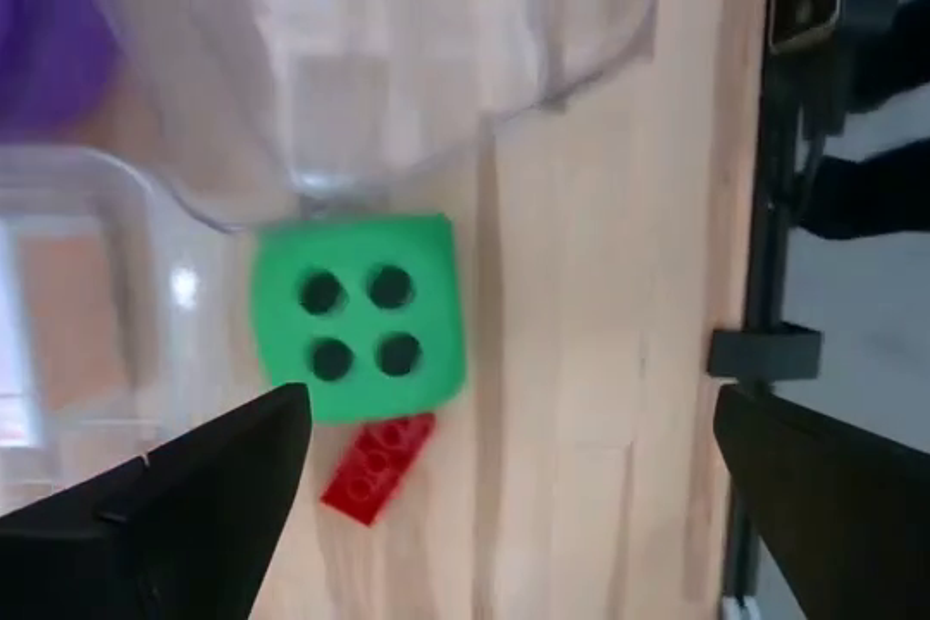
How would the fingertips need to move, in centimetres along the camera axes x forward, y left, z up, to reach the green die? Give x, y, z. 9.9, 5.1, 1.8
